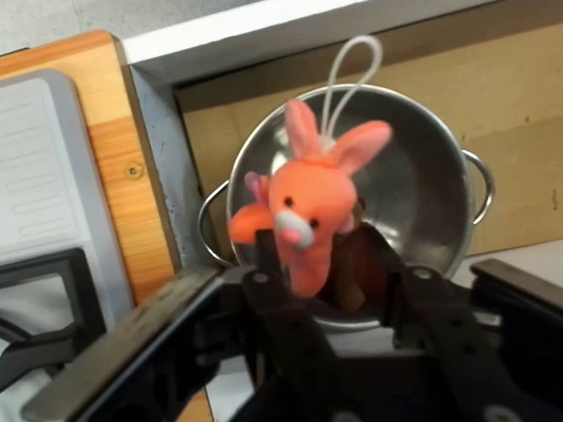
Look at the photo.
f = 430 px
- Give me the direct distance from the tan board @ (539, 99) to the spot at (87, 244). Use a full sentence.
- distance from the tan board @ (539, 99) to the spot at (87, 244) is roughly 25.3 cm
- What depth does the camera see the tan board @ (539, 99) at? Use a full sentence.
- From the viewpoint of this photo, the tan board @ (539, 99) is 25.6 cm away.
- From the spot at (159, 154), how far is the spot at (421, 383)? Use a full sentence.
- The direct distance between the spot at (159, 154) and the spot at (421, 383) works out to 15.5 cm.
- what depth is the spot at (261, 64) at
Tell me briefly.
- The spot at (261, 64) sits 25.2 cm from the camera.
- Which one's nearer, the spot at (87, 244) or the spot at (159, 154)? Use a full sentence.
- Out of the spot at (87, 244) and the spot at (159, 154), closest to the camera is the spot at (87, 244).
